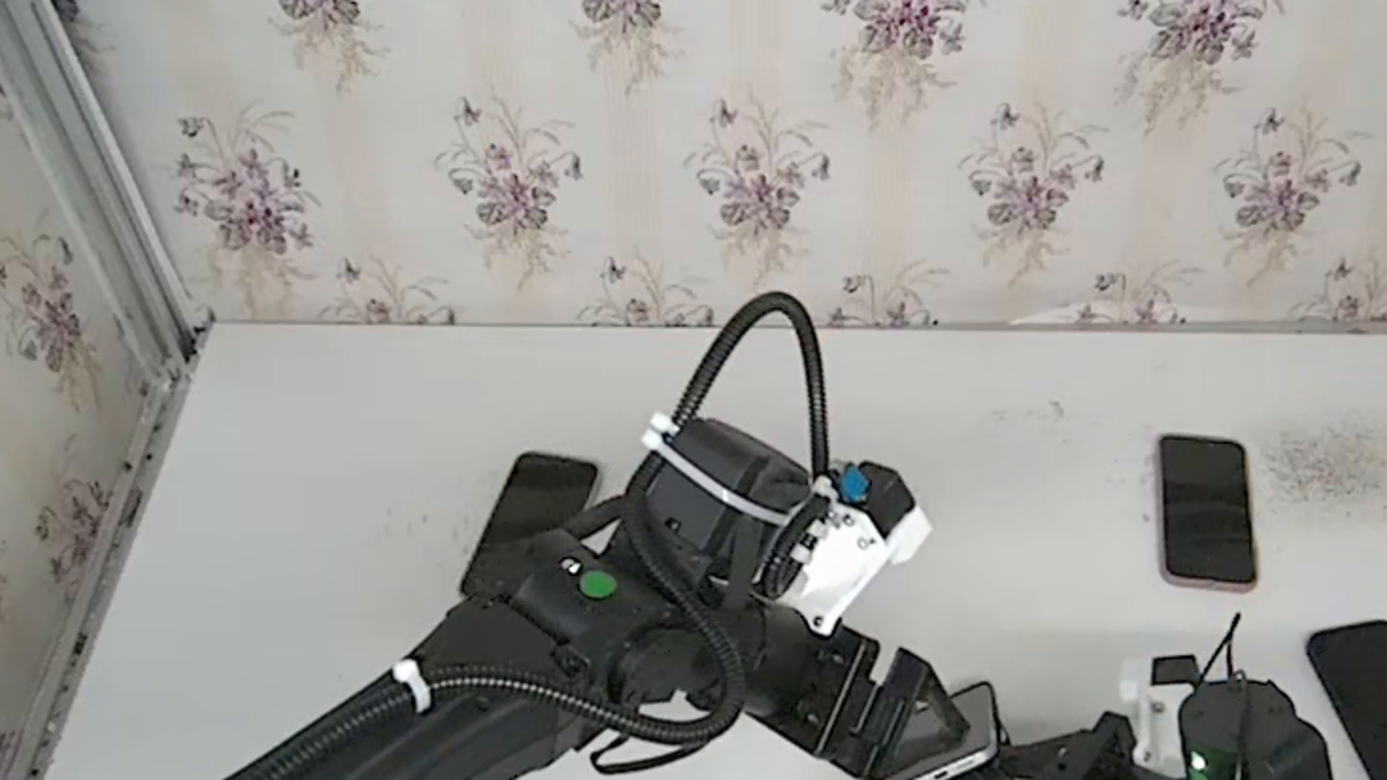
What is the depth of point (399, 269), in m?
1.235
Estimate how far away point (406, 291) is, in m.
1.249
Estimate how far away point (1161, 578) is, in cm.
107.2
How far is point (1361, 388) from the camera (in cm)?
125.0
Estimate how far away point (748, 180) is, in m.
1.191
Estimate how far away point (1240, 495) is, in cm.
112.3
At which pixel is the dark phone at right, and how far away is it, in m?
(1199, 480), 1.137 m
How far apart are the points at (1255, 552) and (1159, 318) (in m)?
0.292
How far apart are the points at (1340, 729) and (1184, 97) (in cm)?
51.8
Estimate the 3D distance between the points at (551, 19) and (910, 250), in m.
0.367
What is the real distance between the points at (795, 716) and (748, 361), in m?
0.183
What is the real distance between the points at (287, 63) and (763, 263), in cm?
42.6
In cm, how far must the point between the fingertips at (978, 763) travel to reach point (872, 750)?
19.2
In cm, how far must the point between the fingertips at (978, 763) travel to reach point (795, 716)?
20.0
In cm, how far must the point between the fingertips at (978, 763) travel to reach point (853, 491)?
23.1
